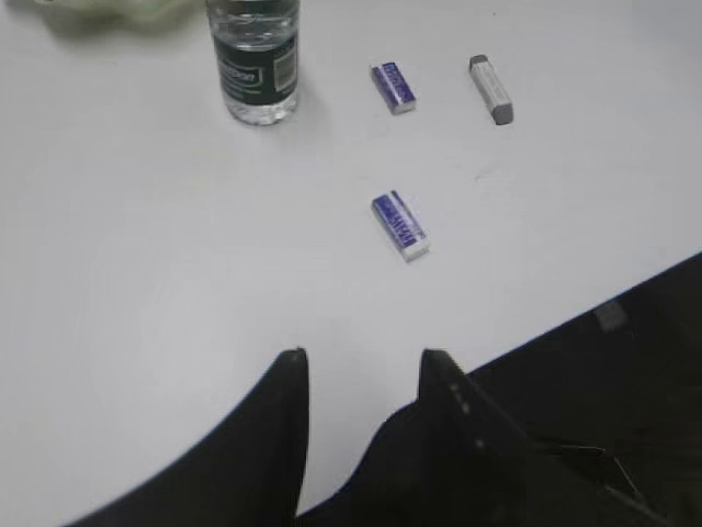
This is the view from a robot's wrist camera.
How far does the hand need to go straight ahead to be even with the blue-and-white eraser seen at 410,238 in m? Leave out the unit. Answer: 0.246
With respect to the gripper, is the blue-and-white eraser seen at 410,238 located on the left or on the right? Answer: right
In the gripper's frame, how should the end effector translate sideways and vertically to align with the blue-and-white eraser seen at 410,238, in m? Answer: right: 0.037 / down: 0.057
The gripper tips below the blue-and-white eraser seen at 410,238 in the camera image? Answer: yes
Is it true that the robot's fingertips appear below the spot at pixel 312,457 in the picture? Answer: no
